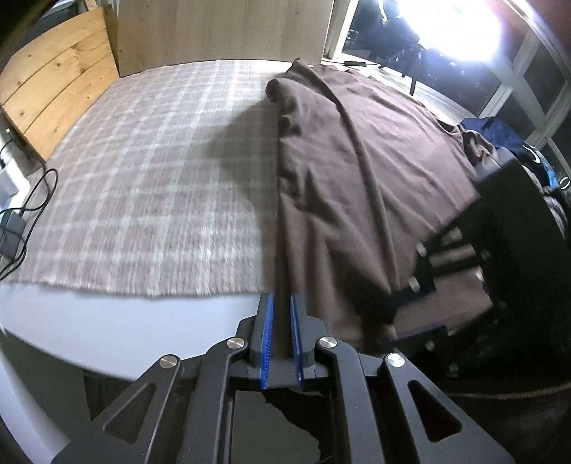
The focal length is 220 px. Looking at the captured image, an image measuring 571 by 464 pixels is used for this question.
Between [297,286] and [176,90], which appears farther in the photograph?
[176,90]

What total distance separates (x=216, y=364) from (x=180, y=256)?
0.505 ft

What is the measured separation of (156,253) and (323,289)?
165mm

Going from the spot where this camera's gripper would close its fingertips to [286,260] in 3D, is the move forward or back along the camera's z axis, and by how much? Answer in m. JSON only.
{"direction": "forward", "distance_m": 0.073}

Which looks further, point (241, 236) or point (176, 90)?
point (176, 90)

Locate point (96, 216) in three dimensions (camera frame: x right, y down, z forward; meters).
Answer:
(-0.234, -0.028, 0.197)

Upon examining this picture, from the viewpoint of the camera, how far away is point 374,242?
0.206m

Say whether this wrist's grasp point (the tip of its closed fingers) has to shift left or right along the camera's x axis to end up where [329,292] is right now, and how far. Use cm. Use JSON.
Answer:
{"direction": "right", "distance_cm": 3.9}

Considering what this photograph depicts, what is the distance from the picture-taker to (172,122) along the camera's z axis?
284 mm

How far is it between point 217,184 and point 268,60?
0.449 m

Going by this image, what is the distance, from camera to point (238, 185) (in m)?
0.243

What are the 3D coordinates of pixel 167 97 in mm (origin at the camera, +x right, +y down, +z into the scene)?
(-230, -279, 318)

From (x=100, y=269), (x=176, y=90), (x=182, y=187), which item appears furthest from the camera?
(x=176, y=90)

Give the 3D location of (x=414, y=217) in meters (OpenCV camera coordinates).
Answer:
(0.173, -0.029, 0.254)

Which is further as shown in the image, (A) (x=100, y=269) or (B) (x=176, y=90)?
(B) (x=176, y=90)

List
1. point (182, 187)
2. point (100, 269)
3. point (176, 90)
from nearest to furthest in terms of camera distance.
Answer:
1. point (100, 269)
2. point (182, 187)
3. point (176, 90)

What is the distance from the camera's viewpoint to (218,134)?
0.913 feet

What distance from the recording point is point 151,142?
25.9 centimetres

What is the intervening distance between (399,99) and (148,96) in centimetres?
59.5

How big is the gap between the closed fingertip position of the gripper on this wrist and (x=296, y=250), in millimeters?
73

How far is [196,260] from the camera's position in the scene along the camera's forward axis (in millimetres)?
198

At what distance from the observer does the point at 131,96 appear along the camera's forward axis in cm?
31.8

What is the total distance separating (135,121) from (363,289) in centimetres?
43.1

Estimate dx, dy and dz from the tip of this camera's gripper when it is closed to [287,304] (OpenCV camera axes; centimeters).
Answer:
(0.3, 2.2, 5.5)

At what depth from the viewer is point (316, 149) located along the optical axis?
252 mm

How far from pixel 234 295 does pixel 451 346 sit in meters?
0.186

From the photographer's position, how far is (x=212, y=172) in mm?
246
